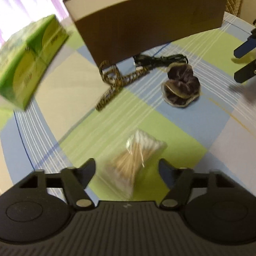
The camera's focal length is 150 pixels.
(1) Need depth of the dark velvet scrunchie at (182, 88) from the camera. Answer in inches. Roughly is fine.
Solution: Around 7 inches
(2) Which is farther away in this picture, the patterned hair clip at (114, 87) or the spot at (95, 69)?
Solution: The spot at (95, 69)
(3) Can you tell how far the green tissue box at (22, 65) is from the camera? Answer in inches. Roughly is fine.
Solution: Around 9 inches
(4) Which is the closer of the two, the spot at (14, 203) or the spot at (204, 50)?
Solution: The spot at (14, 203)
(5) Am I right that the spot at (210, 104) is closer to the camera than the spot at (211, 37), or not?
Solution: Yes
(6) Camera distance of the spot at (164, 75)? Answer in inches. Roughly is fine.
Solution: Around 9 inches
